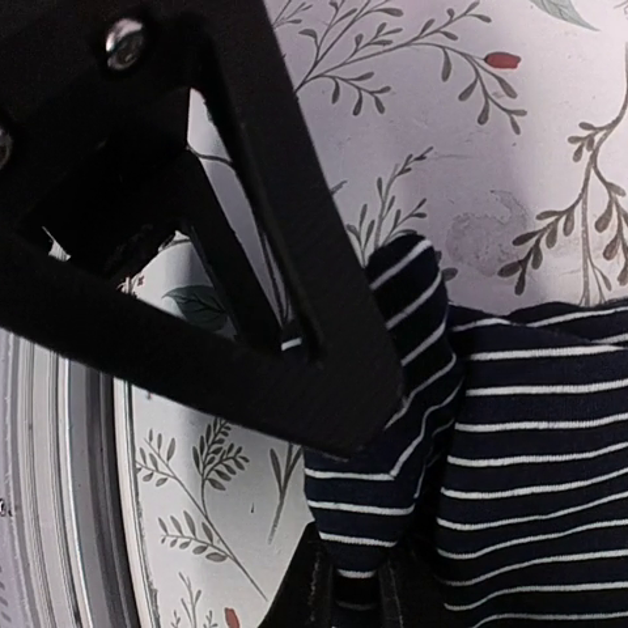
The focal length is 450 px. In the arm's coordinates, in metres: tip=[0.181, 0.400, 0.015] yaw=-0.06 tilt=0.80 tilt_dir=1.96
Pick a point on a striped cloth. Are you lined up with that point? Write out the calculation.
Striped cloth: at (568, 461)
Where the gripper would land if lowered vertically: (357, 538)
Error right in the picture ≈ 0.047 m
Error up in the picture ≈ 0.017 m
Picture right, in the arm's axes = (cos(yaw), sin(yaw)) = (cos(-0.06), sin(-0.06)) = (0.998, -0.060)
Picture up, in the arm's axes = (-sin(yaw), cos(yaw)) = (0.060, 0.998)
Move = error right × picture right + error up × picture up = 0.047 × (0.998, -0.060) + 0.017 × (0.060, 0.998) = (0.048, 0.014) m
New position = tip + move = (0.181, 0.400) + (0.048, 0.014) = (0.229, 0.414) m
Length of the move = √(0.048² + 0.014²) = 0.050 m
Lined up (within 0.02 m)? 0.050 ≥ 0.02, so no
